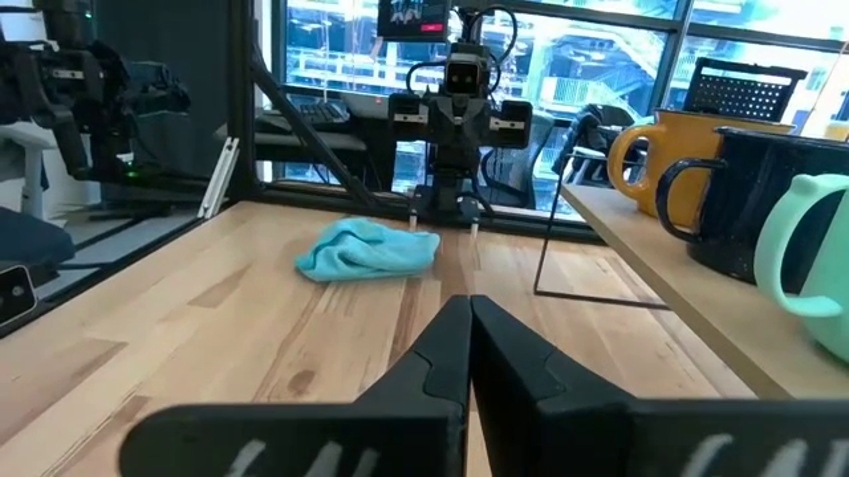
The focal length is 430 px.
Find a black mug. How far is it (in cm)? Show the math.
Pixel: (756, 166)
Edge pixels: (688, 252), (788, 135)
Span in pixels = √((788 - 688)² + (252 - 135)²) = 154 px
True span ≈ 9.5 cm
Distance = focal length × true span / span in pixels = 430 × 9.5 / 154 = 26.5 cm
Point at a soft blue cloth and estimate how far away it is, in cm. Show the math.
Pixel: (361, 251)
Edge pixels: (310, 252), (438, 242)
Span in pixels = √((438 - 310)² + (252 - 242)²) = 128 px
True span ≈ 17.2 cm
Distance = focal length × true span / span in pixels = 430 × 17.2 / 128 = 57.8 cm
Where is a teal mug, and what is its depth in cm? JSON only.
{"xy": [820, 304], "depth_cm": 18.5}
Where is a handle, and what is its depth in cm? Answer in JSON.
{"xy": [812, 187], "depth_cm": 16.6}
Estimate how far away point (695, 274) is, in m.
0.273
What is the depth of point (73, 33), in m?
0.608
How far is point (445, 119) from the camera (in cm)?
55.8
